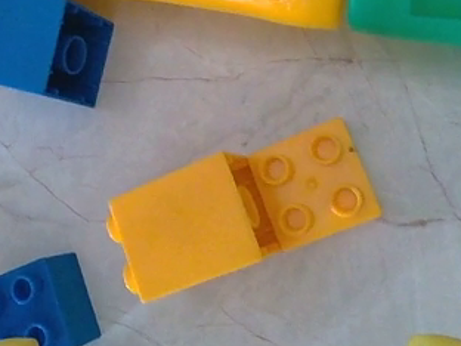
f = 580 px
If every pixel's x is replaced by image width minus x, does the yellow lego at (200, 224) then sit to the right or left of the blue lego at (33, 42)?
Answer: left
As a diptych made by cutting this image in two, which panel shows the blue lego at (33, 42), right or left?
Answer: left
